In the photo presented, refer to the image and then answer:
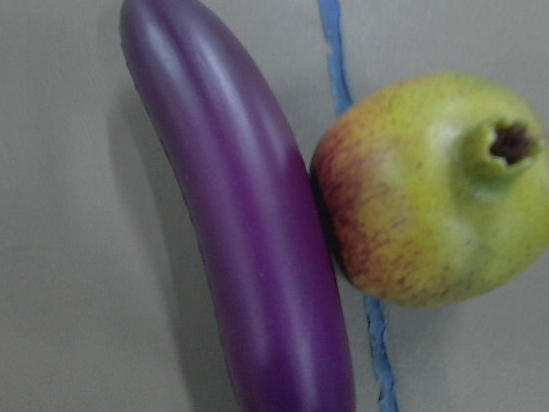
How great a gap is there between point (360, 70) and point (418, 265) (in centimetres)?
10.4

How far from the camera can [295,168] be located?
0.139 meters

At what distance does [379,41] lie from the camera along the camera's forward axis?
0.652ft

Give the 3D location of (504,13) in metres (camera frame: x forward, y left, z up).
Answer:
(0.206, -0.104, 0.087)

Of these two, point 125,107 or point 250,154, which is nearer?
point 250,154

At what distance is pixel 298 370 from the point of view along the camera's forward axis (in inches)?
5.09

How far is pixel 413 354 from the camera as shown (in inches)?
7.17

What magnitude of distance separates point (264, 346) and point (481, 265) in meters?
0.062

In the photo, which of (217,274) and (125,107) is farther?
(125,107)

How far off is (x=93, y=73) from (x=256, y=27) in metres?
0.070

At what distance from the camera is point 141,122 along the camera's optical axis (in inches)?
7.29

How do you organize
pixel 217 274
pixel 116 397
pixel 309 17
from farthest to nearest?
pixel 309 17, pixel 116 397, pixel 217 274

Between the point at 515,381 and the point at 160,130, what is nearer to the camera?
the point at 160,130

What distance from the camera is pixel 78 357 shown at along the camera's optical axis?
0.170 meters

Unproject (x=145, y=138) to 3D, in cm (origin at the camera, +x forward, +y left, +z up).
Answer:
(18.5, 5.2, 2.7)

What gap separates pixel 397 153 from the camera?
12.0 cm

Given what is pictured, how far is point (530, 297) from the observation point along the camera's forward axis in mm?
190

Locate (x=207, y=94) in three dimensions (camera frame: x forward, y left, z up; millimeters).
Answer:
(134, 20, 33)

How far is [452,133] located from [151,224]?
11.6 cm

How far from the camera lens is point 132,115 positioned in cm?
18.5

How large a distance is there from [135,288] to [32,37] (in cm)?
11.1

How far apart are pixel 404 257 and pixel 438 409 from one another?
0.299ft

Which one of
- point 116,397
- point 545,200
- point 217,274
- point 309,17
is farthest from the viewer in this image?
point 309,17
